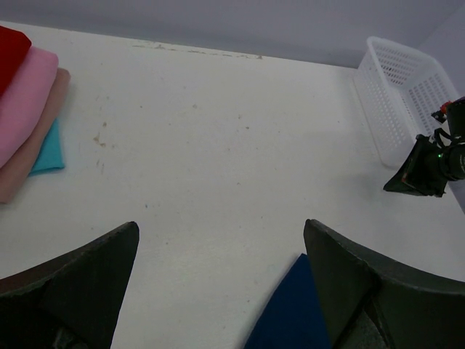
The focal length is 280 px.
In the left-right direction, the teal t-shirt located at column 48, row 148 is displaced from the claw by 9.8 inches to the left.
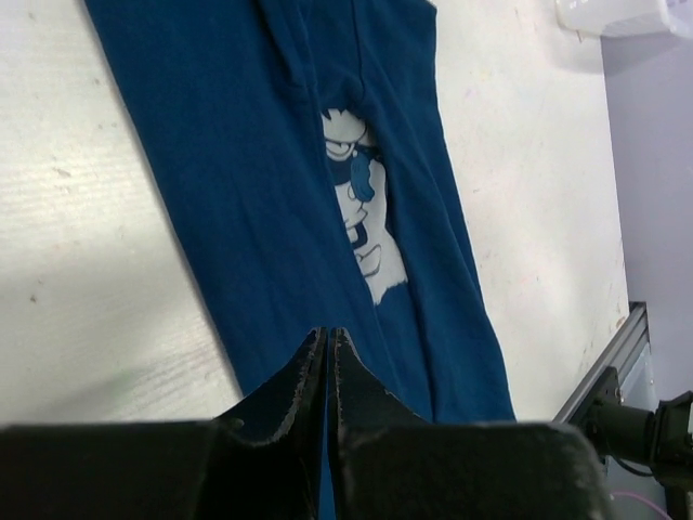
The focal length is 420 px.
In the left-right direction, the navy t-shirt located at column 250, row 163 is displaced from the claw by 1.6 inches to the left.
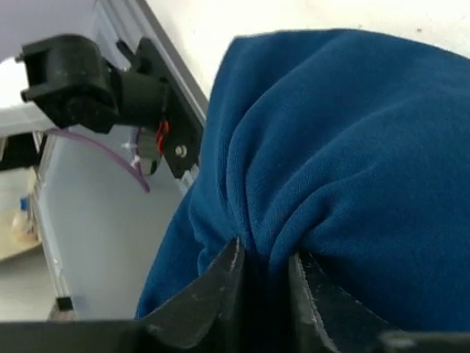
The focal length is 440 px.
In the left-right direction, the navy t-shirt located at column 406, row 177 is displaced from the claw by 1.8 inches to the right.
